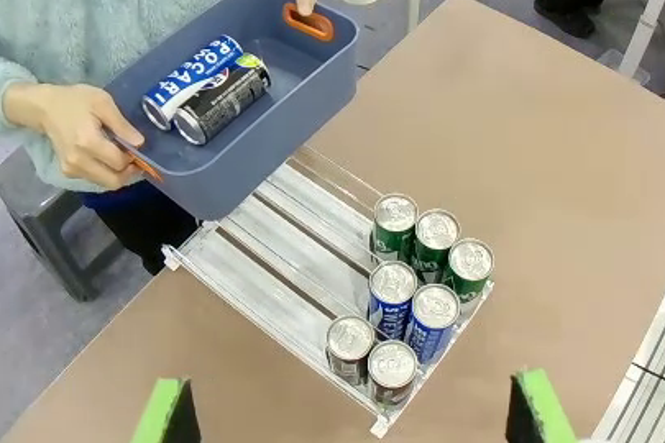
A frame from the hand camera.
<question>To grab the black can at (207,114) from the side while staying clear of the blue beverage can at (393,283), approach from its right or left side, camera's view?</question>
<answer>left</answer>
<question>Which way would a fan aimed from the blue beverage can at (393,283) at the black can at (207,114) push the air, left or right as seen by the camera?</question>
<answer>left</answer>
